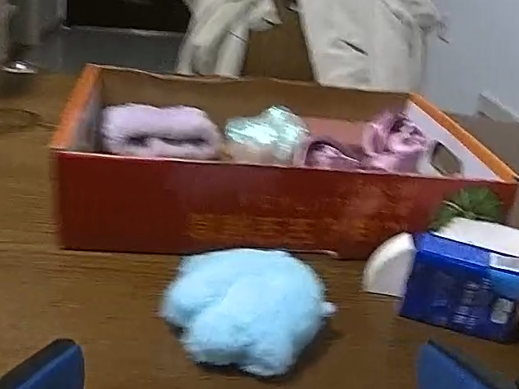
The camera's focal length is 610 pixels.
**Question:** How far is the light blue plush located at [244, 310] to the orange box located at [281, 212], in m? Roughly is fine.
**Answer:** I'd say 0.11 m.

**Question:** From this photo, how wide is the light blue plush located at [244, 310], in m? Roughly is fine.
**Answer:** I'd say 0.09 m.

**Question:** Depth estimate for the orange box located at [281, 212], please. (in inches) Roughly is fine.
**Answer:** Estimated at 16 in.

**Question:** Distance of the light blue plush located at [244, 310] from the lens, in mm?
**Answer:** It's roughly 311 mm from the lens.

